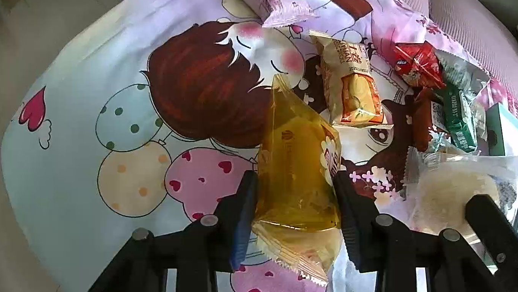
Q: Checking: how far is the pink cartoon-print cloth at 104,92 from my camera right now?
A: 15.2 cm
Q: The translucent amber pastry packet at 298,160 width?
A: 3.6 cm
Q: Determine the distance from the pink cartoon-print cloth at 104,92 to the translucent amber pastry packet at 298,160.
A: 17.7 cm
Q: distance from camera to the translucent amber pastry packet at 298,160?
A: 10.6 cm
